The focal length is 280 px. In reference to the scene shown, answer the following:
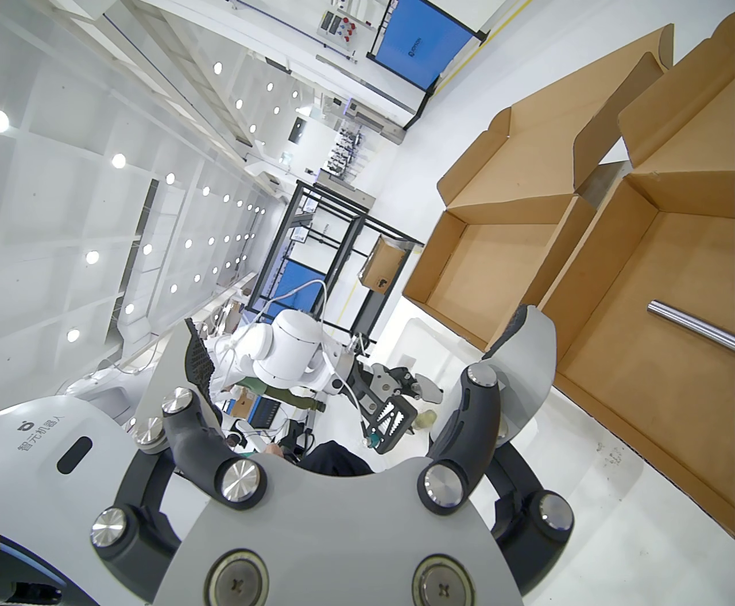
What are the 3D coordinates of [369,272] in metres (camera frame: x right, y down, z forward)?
(0.093, -0.104, 1.499)

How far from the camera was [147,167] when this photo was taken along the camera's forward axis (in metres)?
3.818

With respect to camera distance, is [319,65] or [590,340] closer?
[590,340]

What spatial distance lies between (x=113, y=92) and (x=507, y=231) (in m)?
4.489

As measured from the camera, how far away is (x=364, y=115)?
166.05 inches

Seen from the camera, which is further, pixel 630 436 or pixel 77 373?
pixel 77 373

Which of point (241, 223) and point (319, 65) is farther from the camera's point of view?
point (241, 223)

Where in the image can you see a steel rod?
(688,325)

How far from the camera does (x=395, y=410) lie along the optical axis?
315mm

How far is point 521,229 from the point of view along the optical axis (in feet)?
1.454

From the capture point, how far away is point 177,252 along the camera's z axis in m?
4.924

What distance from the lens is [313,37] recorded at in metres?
3.326

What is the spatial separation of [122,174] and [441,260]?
4535 mm

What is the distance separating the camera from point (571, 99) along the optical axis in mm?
386

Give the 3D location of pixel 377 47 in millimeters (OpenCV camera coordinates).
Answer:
(352, -3161, 3390)

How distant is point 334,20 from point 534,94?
4.138 meters

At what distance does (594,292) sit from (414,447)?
0.375 metres

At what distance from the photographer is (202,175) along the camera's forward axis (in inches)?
193.33
